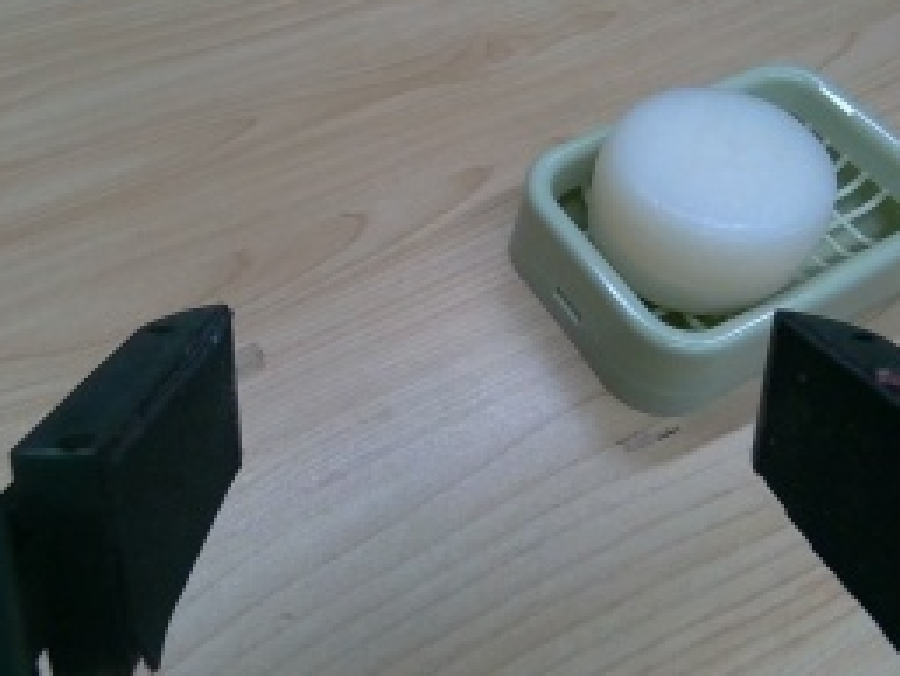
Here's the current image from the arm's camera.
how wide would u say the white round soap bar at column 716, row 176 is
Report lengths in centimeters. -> 6.4
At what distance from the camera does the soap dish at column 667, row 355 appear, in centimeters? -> 20.2
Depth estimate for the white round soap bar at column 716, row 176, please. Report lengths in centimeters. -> 20.4
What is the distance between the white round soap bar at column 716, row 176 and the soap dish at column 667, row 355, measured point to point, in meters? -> 0.050
